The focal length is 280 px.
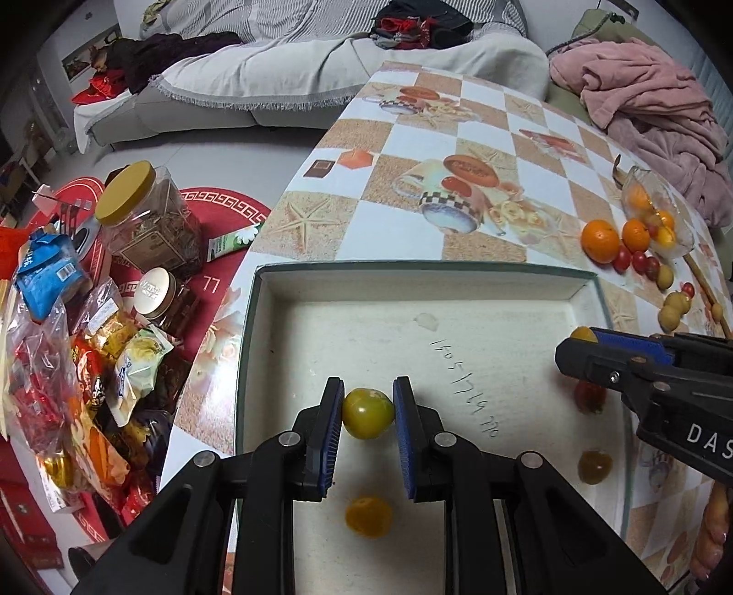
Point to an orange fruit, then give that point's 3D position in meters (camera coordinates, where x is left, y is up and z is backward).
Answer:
(369, 516), at (0.000, -0.089, -0.100)

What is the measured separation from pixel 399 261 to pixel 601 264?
19.9cm

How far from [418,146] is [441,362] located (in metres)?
0.20

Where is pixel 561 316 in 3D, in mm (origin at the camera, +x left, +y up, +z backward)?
(-133, -2, -164)

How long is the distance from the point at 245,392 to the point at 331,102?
0.92m

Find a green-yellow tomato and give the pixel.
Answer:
(369, 413)

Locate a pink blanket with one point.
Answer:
[651,105]

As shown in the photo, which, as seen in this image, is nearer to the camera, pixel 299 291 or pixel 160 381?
pixel 299 291

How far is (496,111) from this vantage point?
27.8 cm

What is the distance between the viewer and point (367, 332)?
0.15m

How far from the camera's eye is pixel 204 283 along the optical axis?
382 millimetres

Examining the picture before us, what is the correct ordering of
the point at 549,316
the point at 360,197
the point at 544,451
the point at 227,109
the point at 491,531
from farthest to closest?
1. the point at 227,109
2. the point at 360,197
3. the point at 549,316
4. the point at 544,451
5. the point at 491,531

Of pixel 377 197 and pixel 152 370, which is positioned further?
pixel 152 370

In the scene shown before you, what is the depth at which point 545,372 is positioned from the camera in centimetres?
14.8

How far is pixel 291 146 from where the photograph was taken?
1035mm

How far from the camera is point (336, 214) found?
0.634 feet

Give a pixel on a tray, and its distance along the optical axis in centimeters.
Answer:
(257, 348), 12.7 centimeters

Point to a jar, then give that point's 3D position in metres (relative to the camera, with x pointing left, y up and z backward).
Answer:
[147,215], at (0.286, 0.125, -0.265)

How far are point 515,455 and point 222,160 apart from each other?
4.638 feet

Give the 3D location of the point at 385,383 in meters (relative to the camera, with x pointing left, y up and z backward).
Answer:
(-0.008, -0.037, -0.144)

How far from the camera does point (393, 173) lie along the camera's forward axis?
213 mm

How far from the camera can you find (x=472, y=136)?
24.5cm

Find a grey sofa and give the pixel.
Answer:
[298,69]
